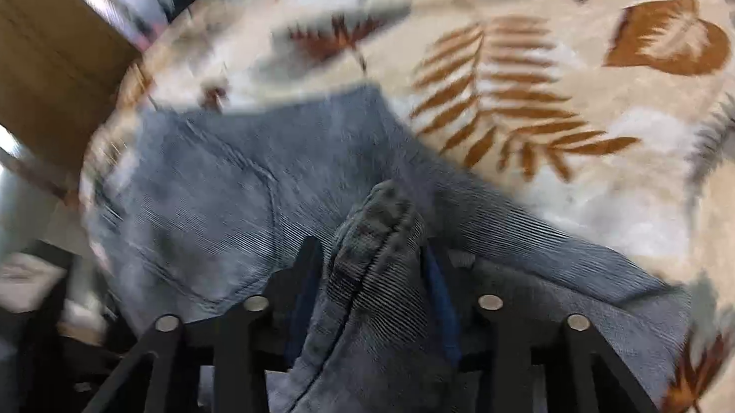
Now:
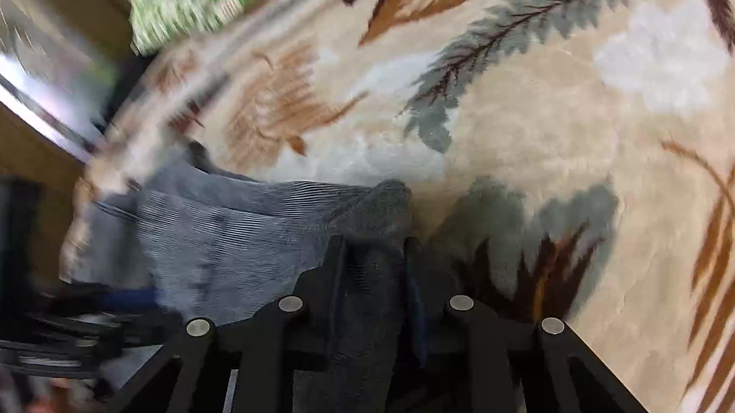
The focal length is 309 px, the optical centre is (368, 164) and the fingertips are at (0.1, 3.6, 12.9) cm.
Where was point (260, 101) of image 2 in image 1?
[480, 71]
